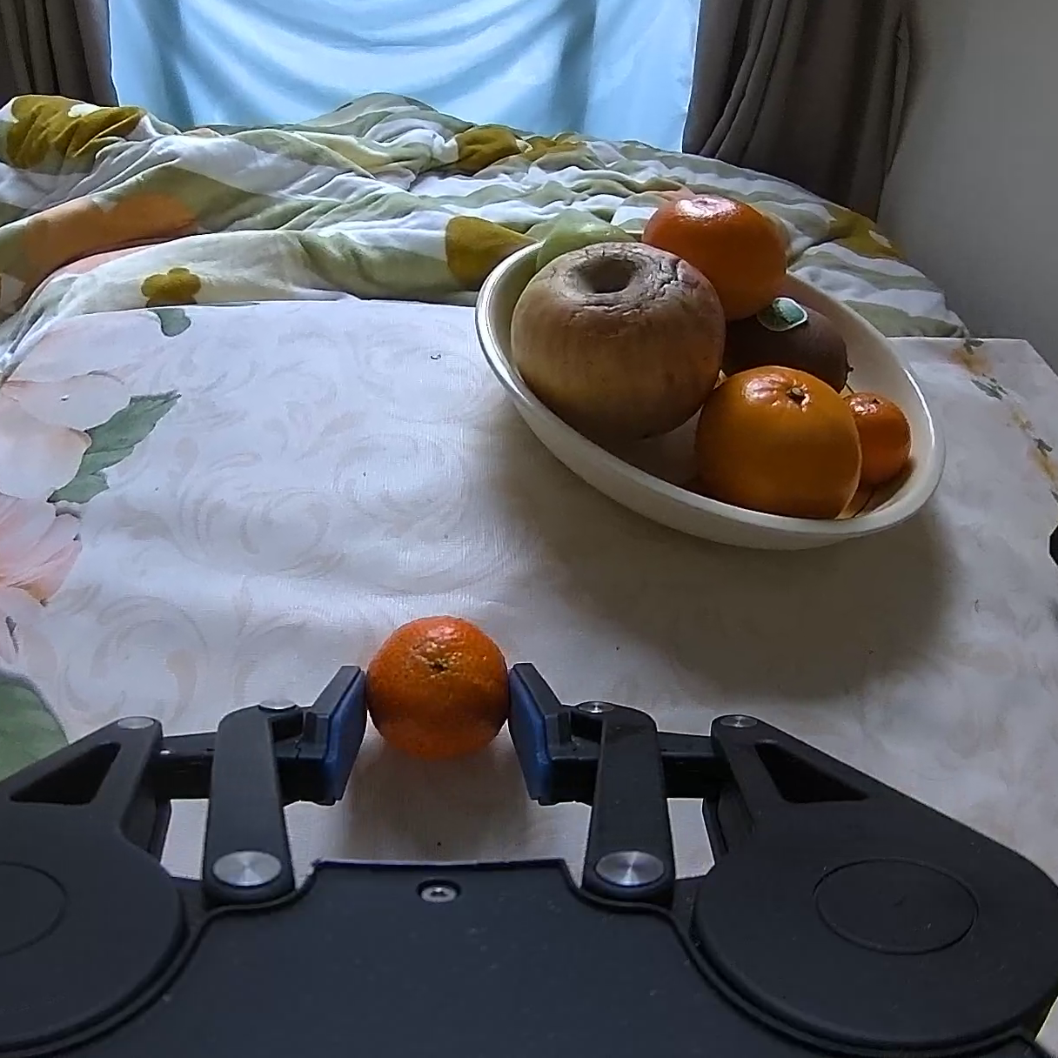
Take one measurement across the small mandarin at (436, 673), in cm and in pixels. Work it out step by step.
Actual size ≈ 3.3 cm
Endpoints: (433, 616), (442, 759)
Size in the image = √((442 - 433)² + (759 - 616)²) = 143 px
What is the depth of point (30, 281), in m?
0.672
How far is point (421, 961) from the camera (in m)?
0.049
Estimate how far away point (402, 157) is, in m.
0.882
